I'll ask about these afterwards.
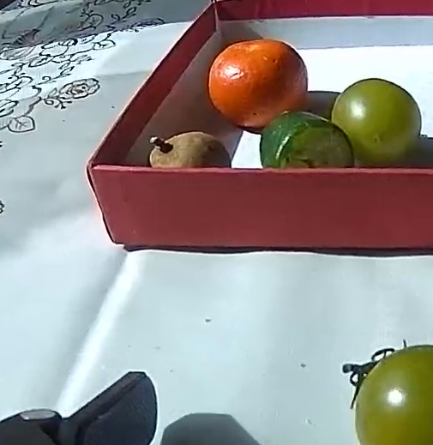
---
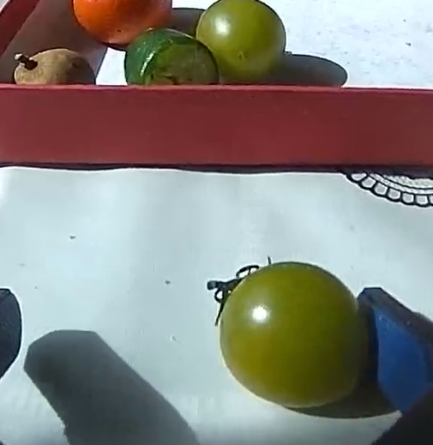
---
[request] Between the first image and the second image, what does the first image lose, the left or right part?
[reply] right
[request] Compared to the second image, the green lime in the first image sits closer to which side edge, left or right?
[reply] right
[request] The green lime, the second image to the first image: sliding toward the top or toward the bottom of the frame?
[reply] toward the bottom
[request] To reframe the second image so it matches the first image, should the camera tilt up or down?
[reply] up
